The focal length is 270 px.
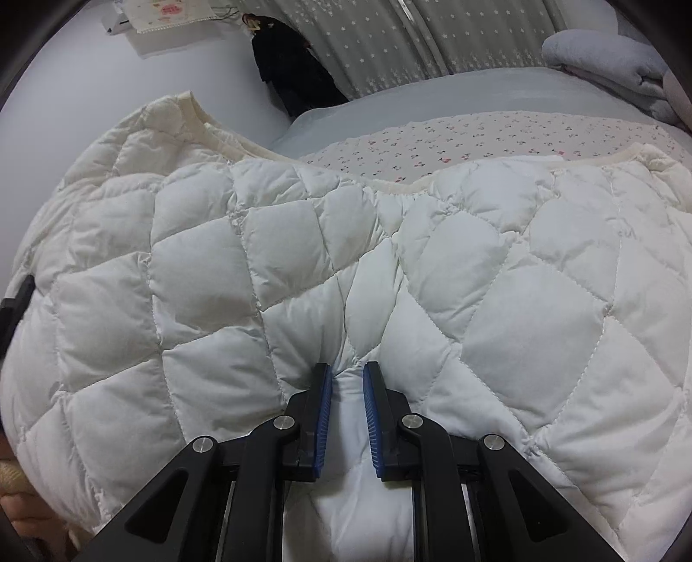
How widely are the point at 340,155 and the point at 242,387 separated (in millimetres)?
445

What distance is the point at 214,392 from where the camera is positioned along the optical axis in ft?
0.27

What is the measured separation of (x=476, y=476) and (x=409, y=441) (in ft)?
0.08

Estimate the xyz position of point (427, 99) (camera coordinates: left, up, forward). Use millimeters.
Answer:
(-212, 527, 518)

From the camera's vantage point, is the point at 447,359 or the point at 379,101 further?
the point at 379,101

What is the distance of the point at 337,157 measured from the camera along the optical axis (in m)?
0.42

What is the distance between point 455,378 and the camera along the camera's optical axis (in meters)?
0.08

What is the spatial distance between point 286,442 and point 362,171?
0.34 metres

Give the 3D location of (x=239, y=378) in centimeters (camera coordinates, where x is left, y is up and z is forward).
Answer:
(3.8, -2.7, 8.6)

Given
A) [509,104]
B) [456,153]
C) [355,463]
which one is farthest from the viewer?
[509,104]

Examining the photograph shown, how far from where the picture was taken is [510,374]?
70 mm

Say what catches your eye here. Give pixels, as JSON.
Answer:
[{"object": "folded grey blanket", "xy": [606, 56]}, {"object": "white quilted jacket", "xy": [432, 281]}, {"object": "dark hanging garment", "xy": [289, 73]}]

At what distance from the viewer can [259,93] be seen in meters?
1.34

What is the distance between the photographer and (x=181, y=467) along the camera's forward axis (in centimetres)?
5.0

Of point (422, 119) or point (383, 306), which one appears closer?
point (383, 306)

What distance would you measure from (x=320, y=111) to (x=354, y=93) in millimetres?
788

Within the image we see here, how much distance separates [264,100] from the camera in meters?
1.40

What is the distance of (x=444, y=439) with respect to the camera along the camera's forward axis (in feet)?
0.21
